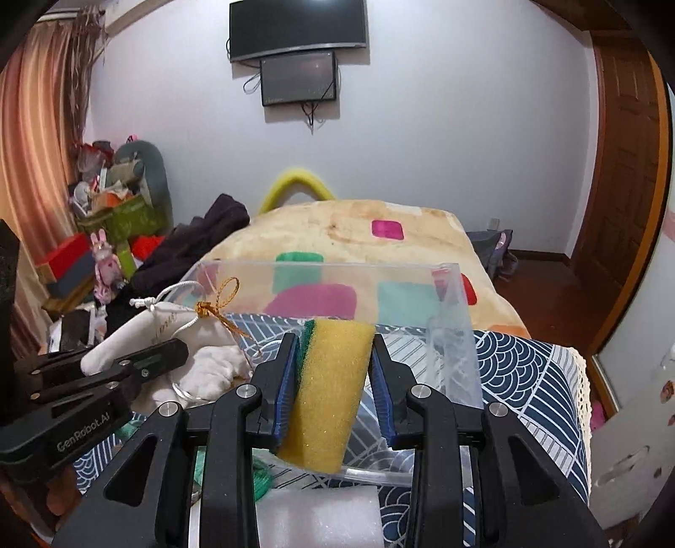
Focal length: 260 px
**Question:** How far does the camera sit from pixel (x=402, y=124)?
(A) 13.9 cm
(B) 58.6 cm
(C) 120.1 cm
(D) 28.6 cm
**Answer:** C

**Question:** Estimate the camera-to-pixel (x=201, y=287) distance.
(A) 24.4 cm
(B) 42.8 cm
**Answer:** A

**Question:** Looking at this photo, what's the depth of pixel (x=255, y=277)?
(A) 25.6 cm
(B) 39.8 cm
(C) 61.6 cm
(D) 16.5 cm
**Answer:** A

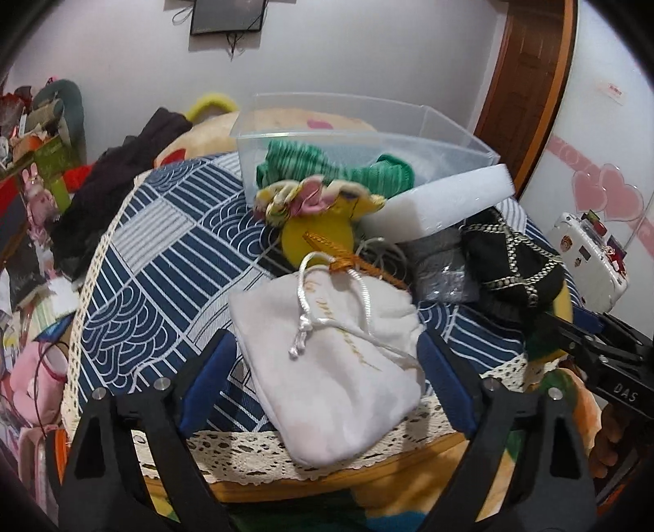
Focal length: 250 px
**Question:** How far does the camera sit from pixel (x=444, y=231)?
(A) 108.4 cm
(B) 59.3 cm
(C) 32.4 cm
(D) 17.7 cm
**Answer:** D

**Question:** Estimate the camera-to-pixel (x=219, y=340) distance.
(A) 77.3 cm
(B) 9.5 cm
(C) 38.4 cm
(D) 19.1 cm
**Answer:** B

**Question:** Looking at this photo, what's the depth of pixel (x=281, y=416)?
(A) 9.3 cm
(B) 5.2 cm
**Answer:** A

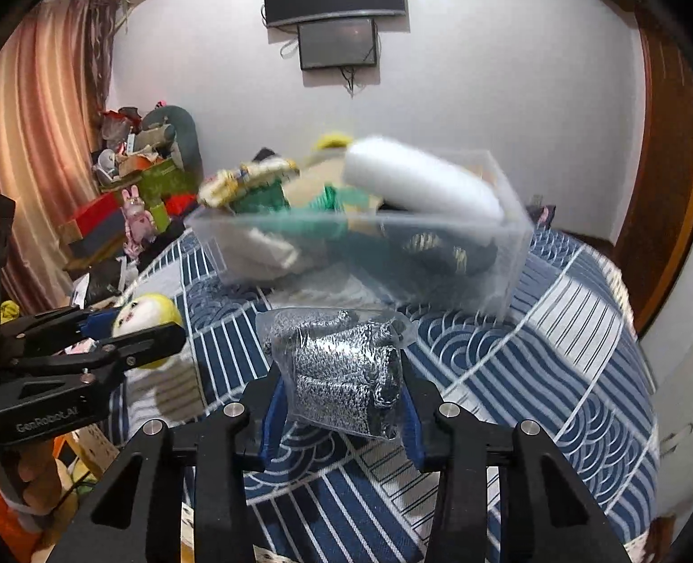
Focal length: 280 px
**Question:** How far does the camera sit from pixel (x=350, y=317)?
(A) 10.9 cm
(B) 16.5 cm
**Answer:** A

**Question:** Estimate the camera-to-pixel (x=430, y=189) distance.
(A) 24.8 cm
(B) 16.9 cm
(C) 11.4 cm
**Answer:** B

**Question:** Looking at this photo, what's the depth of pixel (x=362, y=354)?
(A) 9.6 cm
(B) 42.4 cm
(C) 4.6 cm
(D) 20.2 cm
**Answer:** A

